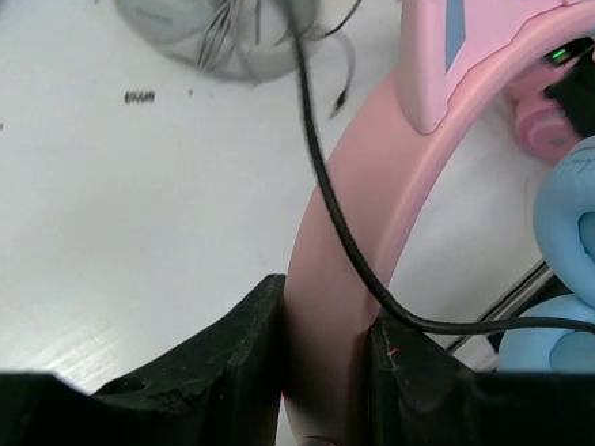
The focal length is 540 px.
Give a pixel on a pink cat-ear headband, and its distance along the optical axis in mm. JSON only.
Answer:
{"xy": [455, 49], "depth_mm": 102}

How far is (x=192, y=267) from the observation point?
0.51 metres

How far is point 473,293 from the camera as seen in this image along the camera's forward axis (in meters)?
0.58

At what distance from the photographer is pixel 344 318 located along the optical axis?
109mm

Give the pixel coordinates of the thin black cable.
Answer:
(319,172)

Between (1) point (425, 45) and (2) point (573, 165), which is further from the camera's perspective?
(2) point (573, 165)

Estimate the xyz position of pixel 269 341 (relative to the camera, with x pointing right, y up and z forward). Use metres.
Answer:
(-0.006, -0.025, 0.115)

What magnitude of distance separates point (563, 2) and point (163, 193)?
0.44 m

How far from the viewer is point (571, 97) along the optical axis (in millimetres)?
358

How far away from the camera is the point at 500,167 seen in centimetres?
63.4

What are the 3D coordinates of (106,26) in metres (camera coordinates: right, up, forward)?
(-0.188, 0.195, 0.548)

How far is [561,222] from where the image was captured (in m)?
0.20

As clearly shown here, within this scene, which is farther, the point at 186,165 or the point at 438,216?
the point at 438,216

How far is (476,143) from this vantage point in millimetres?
633

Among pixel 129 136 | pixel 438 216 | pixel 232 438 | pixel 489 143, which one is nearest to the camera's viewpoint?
pixel 232 438

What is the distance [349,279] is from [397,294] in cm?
46.0

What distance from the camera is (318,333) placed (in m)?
0.11

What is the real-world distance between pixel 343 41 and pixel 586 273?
18.76 inches

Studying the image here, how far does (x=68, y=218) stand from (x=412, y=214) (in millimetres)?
447
